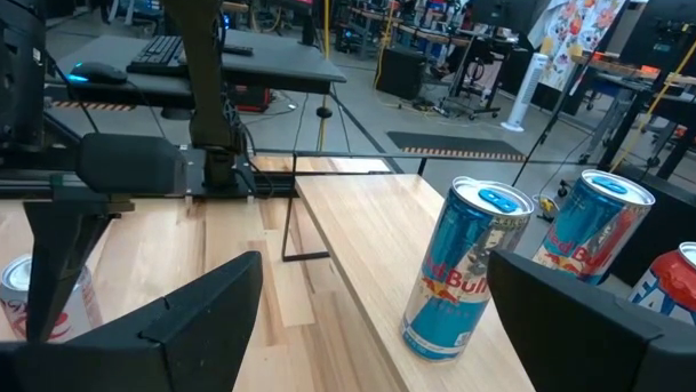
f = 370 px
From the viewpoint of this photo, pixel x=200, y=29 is 46.4 centimetres away.
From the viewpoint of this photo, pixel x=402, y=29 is 482.5 centimetres away.
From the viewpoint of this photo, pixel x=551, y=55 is 477.2 centimetres away.
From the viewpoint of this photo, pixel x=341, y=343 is 45.7 centimetres away.
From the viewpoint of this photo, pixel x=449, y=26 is 470.7 centimetres away.
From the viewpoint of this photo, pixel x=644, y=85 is 240.4 centimetres away.
